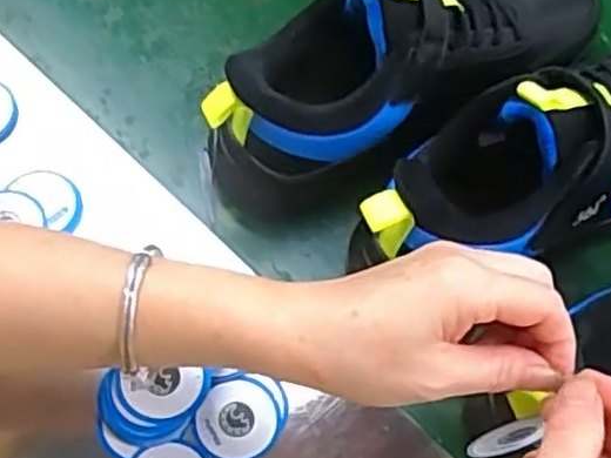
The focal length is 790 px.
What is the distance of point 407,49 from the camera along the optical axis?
0.46 metres

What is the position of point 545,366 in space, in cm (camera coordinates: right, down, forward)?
(10.2, 5.9, 34.0)

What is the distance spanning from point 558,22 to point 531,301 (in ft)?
0.97

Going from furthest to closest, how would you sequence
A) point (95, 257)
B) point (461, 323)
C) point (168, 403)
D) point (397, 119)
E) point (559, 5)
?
point (559, 5)
point (397, 119)
point (168, 403)
point (95, 257)
point (461, 323)

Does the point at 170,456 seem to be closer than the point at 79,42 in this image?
Yes

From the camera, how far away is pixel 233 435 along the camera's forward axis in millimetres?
433

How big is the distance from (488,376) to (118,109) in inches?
13.20

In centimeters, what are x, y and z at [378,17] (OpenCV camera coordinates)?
(4.0, -11.6, 45.0)

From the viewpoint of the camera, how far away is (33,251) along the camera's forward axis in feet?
1.16

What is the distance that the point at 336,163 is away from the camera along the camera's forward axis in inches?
19.52

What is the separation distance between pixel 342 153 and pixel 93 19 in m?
0.23

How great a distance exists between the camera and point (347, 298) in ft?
1.07

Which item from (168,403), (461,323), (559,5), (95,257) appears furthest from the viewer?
(559,5)

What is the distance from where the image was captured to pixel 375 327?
31.5cm

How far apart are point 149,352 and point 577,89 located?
26.8 centimetres

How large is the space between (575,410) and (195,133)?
324mm

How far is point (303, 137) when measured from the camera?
468 millimetres

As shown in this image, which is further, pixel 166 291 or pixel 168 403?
pixel 168 403

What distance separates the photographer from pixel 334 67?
1.776 feet

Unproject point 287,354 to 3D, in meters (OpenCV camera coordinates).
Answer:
(-0.008, 0.052, 0.323)

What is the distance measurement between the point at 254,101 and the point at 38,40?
0.719ft

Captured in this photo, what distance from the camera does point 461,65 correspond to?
49.9cm

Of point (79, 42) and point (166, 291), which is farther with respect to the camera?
point (79, 42)
